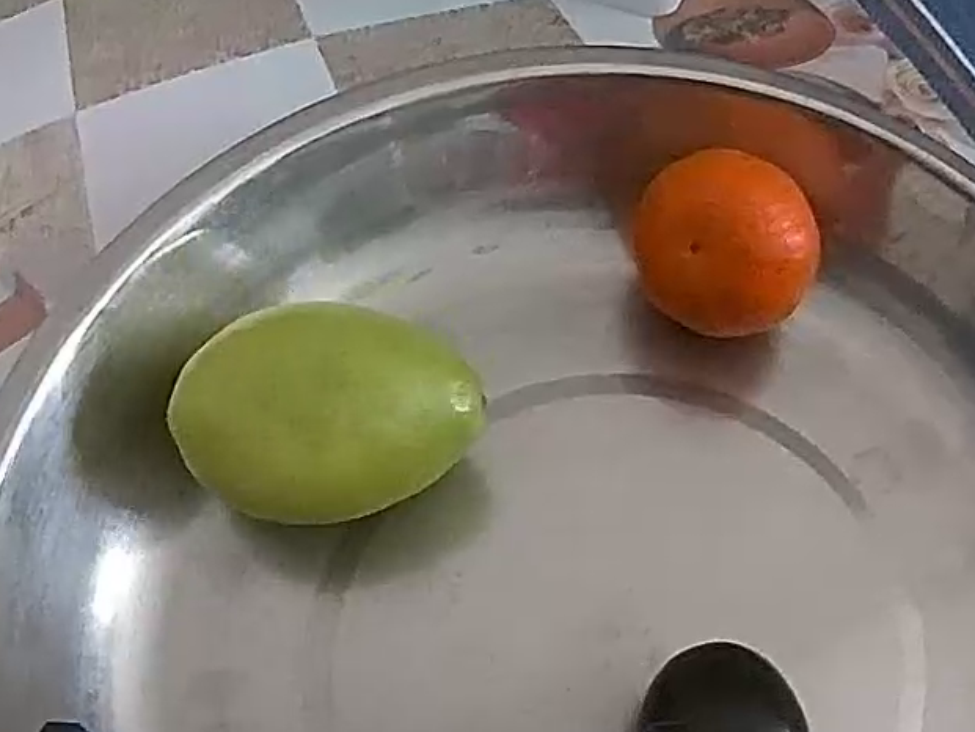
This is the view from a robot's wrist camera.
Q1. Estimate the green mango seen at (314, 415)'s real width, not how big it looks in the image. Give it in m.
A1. about 0.037 meters

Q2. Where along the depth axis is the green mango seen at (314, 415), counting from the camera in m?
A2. about 0.158 meters

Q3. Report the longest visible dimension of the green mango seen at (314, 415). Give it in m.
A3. about 0.055 meters

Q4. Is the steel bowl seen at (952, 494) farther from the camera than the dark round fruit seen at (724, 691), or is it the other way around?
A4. the steel bowl

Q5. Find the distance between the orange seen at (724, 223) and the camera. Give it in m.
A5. about 0.162 meters

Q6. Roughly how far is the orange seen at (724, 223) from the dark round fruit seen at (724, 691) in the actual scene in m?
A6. about 0.084 meters

